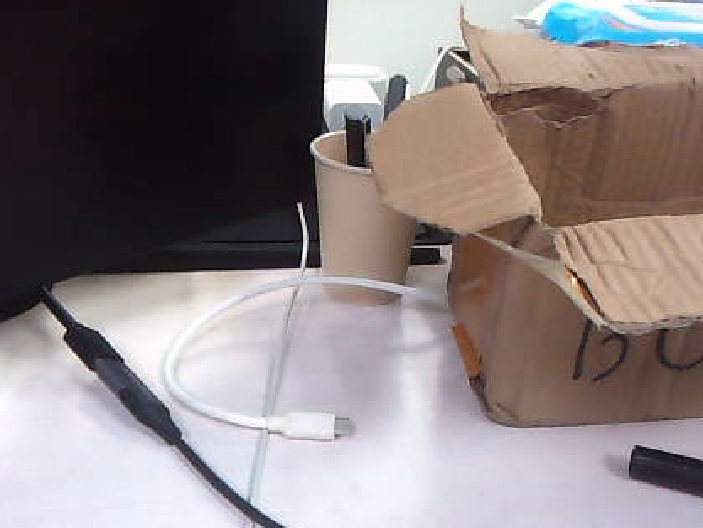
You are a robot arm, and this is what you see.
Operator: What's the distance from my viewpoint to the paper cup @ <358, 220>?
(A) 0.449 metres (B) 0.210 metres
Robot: A
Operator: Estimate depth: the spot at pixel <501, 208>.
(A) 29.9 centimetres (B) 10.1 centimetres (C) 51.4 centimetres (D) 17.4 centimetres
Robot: A
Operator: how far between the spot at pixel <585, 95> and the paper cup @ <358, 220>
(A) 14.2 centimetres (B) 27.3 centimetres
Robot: A
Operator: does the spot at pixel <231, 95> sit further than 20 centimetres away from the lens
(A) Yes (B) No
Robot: A
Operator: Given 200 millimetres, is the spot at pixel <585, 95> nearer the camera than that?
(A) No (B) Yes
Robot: A
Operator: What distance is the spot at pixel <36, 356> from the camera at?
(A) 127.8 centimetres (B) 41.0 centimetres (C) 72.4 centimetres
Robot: B
